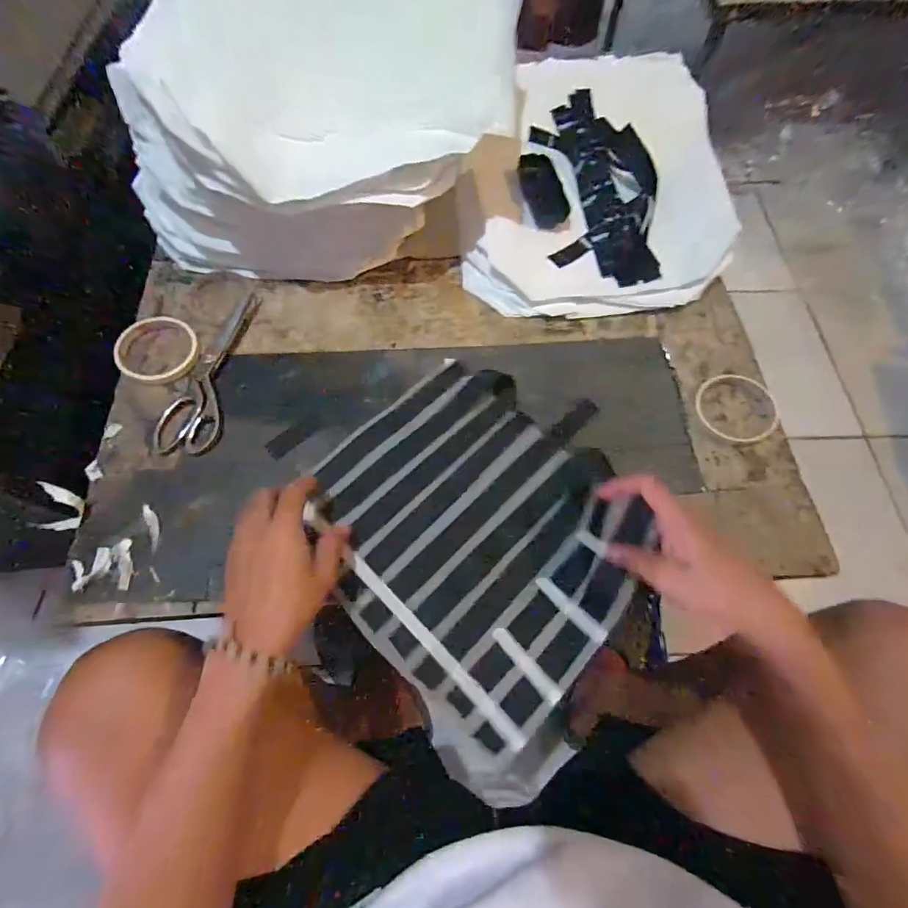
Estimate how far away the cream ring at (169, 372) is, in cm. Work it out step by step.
Edge pixels: (112, 350), (200, 350)
Actual size parallel to the image plane ≈ 10.4 cm
Size in the image = 200 - 112 = 88 px
Focal length ≈ 450 px
Depth = focal length × actual size / size in the image = 450 × 10.4 / 88 = 53.2 cm
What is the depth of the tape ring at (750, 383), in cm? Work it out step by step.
Edge pixels: (694, 409), (778, 409)
Actual size parallel to the image plane ≈ 9.7 cm
Size in the image = 778 - 694 = 84 px
Depth = focal length × actual size / size in the image = 450 × 9.7 / 84 = 52.0 cm
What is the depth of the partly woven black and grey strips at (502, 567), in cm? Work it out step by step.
Edge pixels: (319, 460), (553, 752)
Actual size parallel to the image plane ≈ 37.3 cm
Size in the image = √((553 - 319)² + (752 - 460)²) = 374 px
Depth = focal length × actual size / size in the image = 450 × 37.3 / 374 = 44.9 cm
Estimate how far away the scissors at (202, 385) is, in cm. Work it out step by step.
Edge pixels: (259, 302), (152, 453)
Actual size parallel to the image plane ≈ 22.2 cm
Size in the image = √((259 - 152)² + (453 - 302)²) = 185 px
Depth = focal length × actual size / size in the image = 450 × 22.2 / 185 = 54.0 cm
